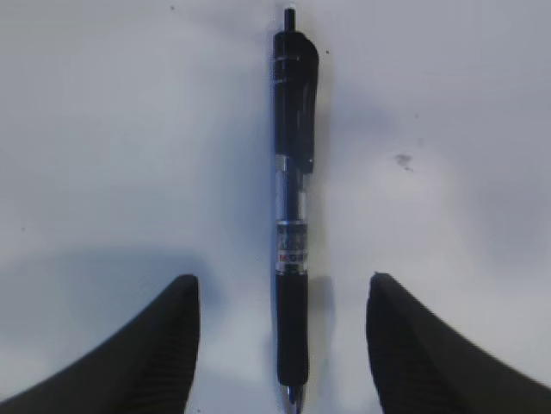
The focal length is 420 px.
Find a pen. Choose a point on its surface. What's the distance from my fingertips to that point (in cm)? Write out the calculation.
Where the fingertips would meet: pixel (283, 305), depth ~ 12.0 cm
Pen: pixel (293, 234), depth ~ 14.2 cm
Forward = object depth - fingertip depth = 14.2 - 12.0 = 2.2 cm
Right of the fingertips ~ 0.4 cm
Down from the fingertips ~ -1.8 cm
Distance = sqrt(forward**2 + right**2 + down**2) = sqrt(2.2**2 + 0.4**2 + (-1.8)**2) = 2.9 cm
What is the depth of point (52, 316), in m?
0.154
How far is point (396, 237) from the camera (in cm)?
15.0
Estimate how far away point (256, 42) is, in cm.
15.1
